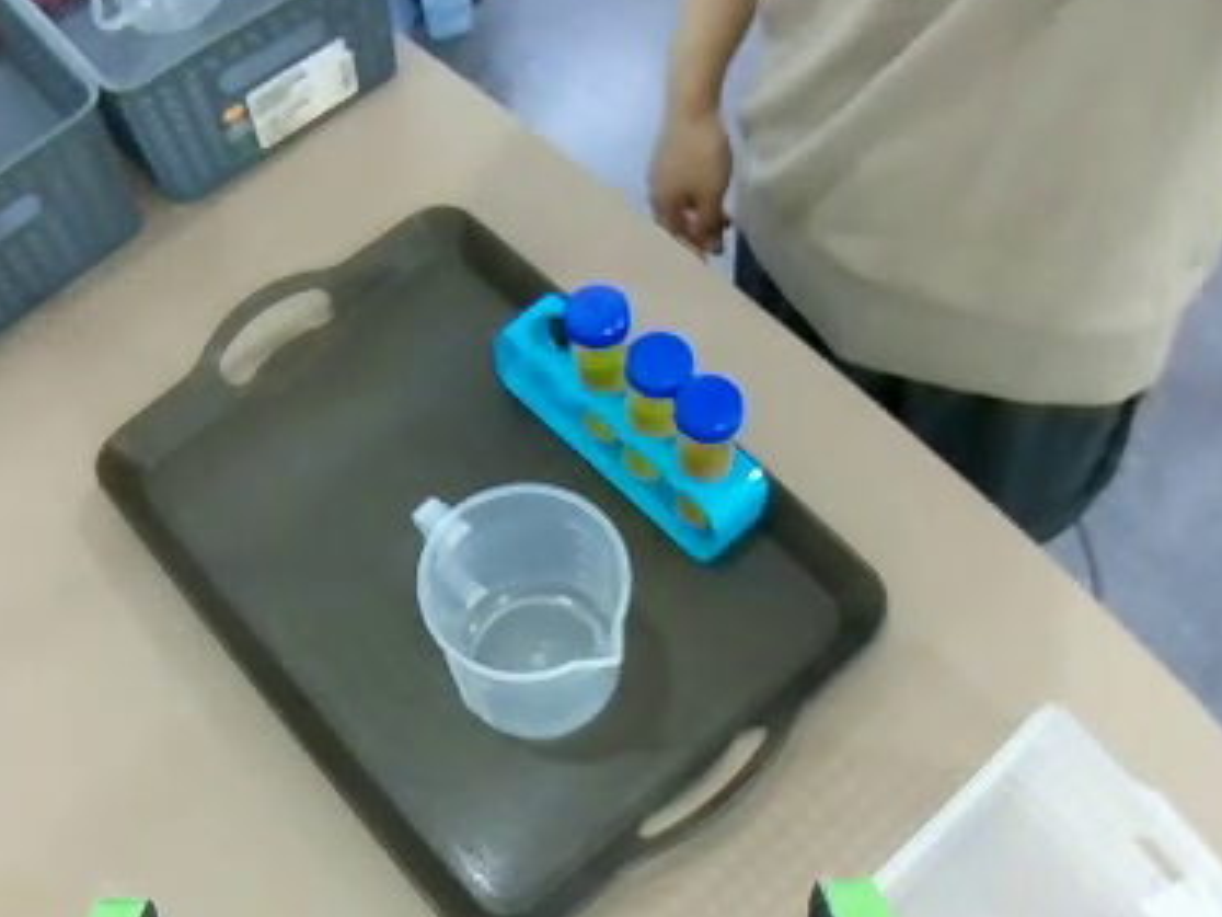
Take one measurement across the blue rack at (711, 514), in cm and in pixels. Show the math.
Actual size ≈ 17.4 cm
Edge pixels: (515, 319), (746, 529)
Size in the image = √((746 - 515)² + (529 - 319)²) = 312 px
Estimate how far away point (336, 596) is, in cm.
66.2
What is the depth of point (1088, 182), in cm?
54.4
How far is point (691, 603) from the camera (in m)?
0.637
